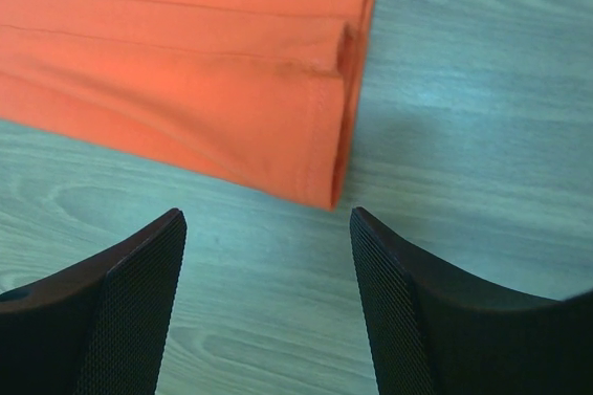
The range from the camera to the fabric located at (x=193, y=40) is 238 mm.
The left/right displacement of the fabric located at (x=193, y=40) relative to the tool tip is 44 mm left.
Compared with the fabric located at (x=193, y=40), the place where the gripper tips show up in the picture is lower.
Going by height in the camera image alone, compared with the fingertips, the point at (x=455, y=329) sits lower.
